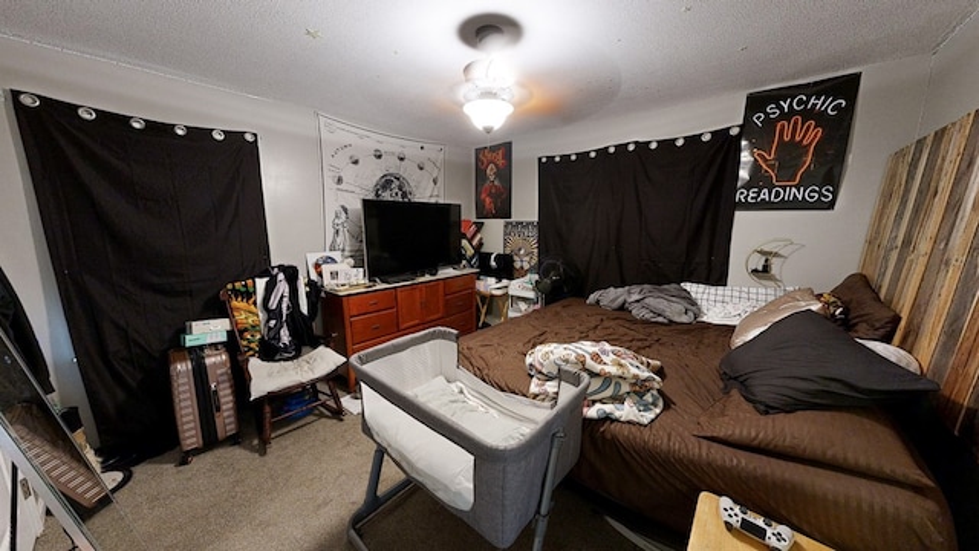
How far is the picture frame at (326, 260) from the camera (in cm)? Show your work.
Endpoints: (305, 266), (350, 266)
Physical size ≈ 38.2 cm
Apparent size = 350 - 305 = 45 px
Focal length ≈ 330 px
Distance from the camera = focal length · physical size / apparent size = 330 · 38.2 / 45 = 280.1 cm
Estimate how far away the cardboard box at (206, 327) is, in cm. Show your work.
Endpoints: (185, 328), (231, 323)
Physical size ≈ 29.9 cm
Apparent size = √((231 - 185)² + (328 - 323)²) = 46 px
Distance from the camera = focal length · physical size / apparent size = 330 · 29.9 / 46 = 214.5 cm
